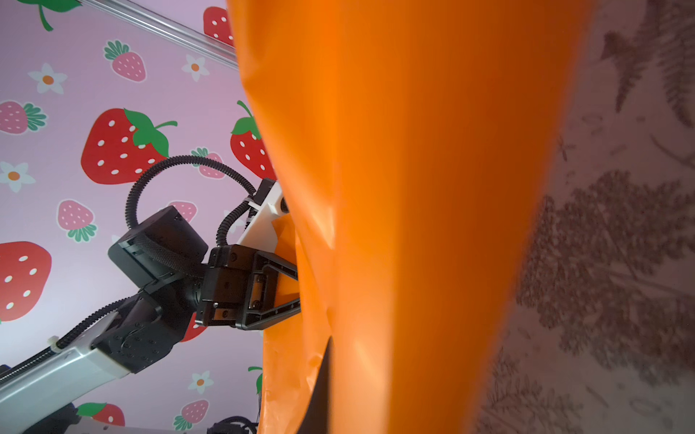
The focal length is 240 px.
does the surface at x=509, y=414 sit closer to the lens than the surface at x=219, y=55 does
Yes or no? yes
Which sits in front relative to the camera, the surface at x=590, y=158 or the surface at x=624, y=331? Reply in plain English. The surface at x=624, y=331 is closer.
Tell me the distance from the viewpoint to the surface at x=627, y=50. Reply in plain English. 13.3 cm from the camera.
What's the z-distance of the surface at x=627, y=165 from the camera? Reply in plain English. The depth is 12.3 cm.
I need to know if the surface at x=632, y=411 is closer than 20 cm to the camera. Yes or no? yes
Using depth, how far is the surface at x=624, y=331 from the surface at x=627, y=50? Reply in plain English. 13.8 cm or so.
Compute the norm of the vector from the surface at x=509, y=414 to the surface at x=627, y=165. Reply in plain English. Estimated: 14.5 cm.
